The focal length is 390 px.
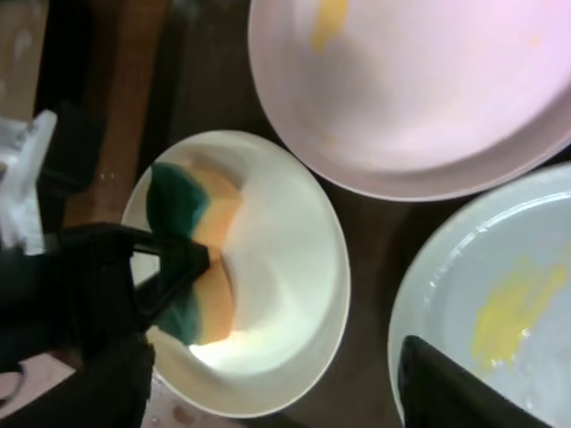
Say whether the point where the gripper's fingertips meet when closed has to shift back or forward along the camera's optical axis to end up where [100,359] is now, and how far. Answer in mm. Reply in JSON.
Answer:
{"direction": "back", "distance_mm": 20}

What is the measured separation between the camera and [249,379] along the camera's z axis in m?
0.266

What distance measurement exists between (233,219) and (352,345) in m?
0.114

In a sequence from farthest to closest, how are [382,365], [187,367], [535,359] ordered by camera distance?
[187,367] → [382,365] → [535,359]

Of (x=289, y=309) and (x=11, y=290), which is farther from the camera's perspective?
(x=289, y=309)

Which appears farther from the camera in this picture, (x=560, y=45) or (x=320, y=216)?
(x=320, y=216)

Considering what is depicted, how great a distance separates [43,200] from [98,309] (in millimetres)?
57

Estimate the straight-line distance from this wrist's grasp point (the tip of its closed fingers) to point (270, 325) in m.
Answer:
0.169

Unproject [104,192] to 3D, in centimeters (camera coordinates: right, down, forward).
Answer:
(-16.1, -1.9, 33.5)

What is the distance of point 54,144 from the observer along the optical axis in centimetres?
17.1

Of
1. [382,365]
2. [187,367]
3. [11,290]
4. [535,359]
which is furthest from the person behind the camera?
[187,367]

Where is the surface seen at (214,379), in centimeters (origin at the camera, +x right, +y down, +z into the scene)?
(-5.1, 12.0, 27.7)

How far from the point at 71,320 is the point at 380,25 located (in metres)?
0.223

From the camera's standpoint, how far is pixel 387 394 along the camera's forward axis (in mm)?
225

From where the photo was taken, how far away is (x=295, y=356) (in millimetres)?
251

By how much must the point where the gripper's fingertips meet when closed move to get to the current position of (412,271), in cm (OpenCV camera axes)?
(6.9, -0.4, 10.8)

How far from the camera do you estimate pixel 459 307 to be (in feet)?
0.681

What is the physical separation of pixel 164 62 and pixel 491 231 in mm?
262

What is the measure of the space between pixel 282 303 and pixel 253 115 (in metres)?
0.129

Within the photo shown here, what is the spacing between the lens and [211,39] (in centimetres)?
28.3

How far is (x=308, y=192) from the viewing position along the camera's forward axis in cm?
24.5

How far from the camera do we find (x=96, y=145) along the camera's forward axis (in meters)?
0.188

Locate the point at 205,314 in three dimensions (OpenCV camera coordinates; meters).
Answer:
(-0.053, 0.066, 0.251)

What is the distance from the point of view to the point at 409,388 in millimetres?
87

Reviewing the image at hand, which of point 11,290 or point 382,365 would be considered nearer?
point 11,290

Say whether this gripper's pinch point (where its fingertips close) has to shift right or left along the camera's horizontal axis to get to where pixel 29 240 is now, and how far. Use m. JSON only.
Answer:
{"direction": "left", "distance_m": 0.111}

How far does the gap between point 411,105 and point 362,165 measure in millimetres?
43
